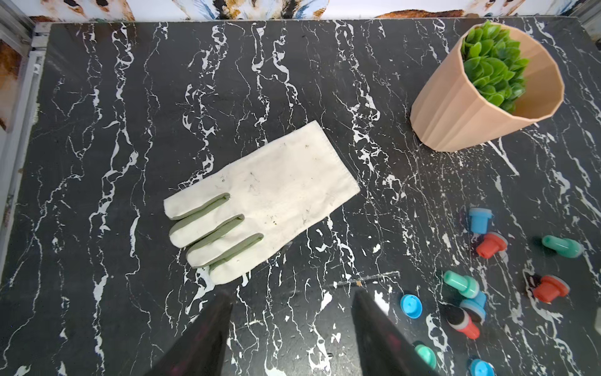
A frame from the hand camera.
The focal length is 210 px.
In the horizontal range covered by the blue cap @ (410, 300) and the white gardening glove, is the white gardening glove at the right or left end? Left.
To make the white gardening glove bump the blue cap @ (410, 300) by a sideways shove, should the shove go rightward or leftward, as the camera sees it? Rightward.
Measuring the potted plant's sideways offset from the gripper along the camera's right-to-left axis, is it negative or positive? Negative.
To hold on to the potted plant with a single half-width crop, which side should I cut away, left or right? Left.
